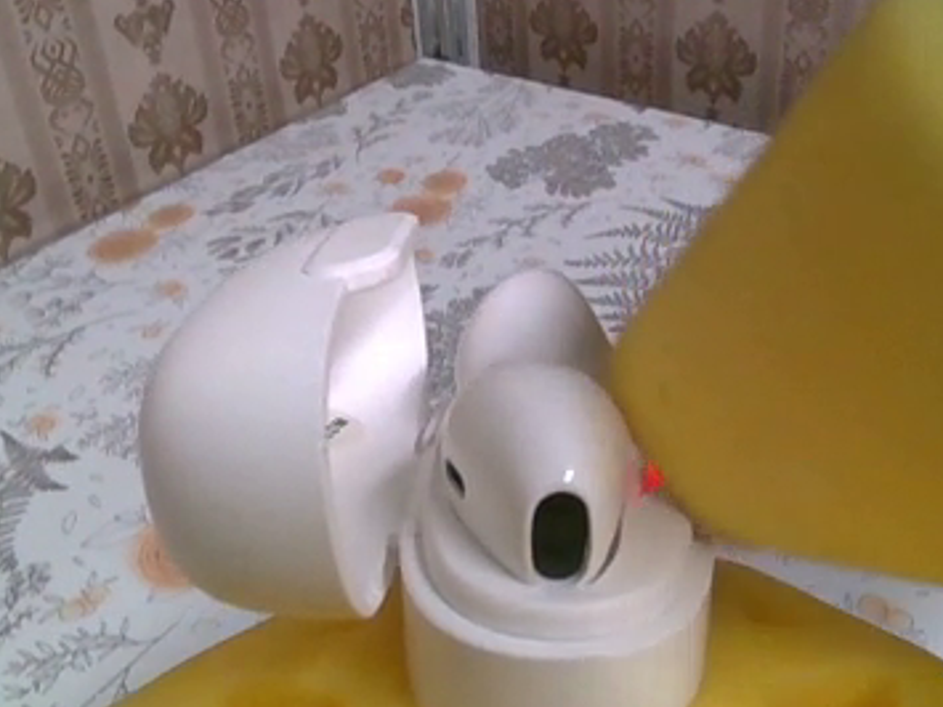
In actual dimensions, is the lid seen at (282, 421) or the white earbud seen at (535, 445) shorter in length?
white earbud
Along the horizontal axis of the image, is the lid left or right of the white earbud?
left
